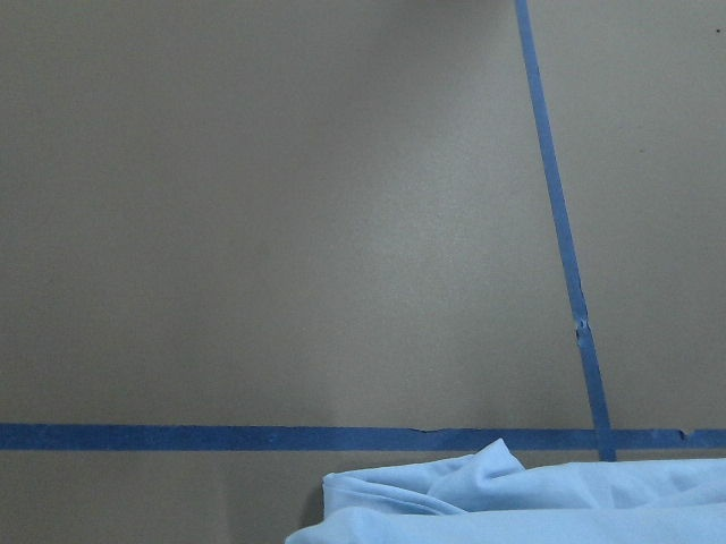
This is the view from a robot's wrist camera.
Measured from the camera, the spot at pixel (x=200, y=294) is 24.4 centimeters away.
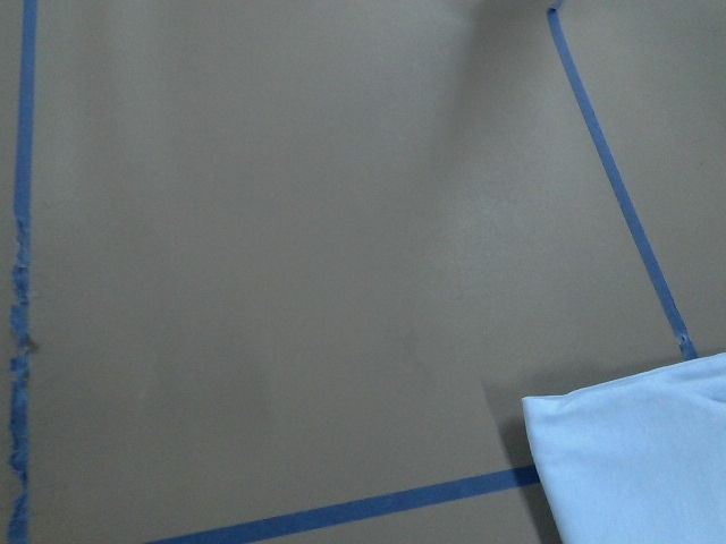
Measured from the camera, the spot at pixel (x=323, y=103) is 37.9 centimeters away.
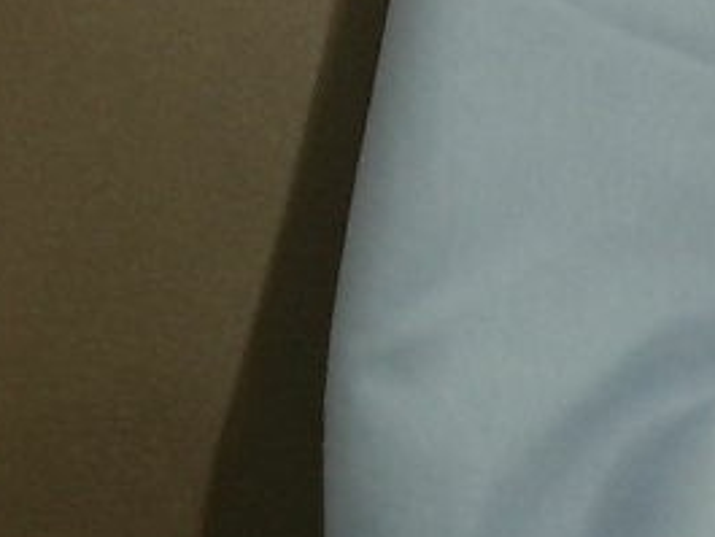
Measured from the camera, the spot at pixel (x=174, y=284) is 16.2 centimeters away.
